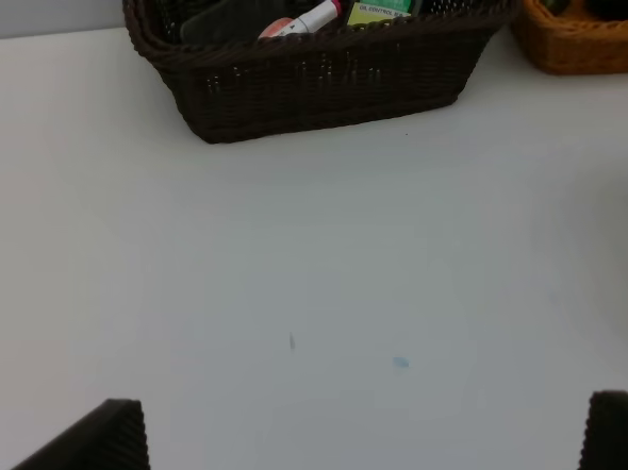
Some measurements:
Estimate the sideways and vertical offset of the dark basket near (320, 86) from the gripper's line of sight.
left 0.8 in, up 0.1 in
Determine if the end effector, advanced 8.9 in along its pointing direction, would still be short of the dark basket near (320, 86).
yes
